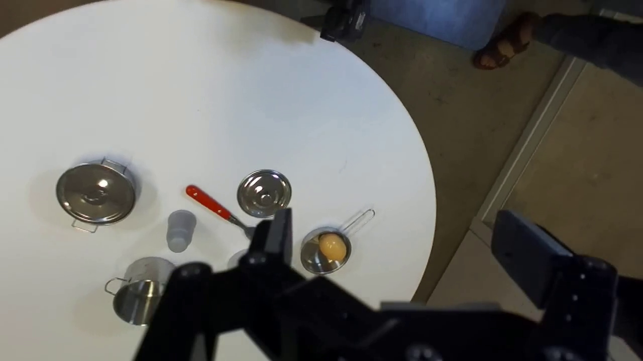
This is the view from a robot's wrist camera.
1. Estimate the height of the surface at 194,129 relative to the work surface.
about 0 mm
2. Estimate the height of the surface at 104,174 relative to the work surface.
about 37 mm
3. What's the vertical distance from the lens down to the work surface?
about 575 mm
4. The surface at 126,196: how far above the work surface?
about 38 mm
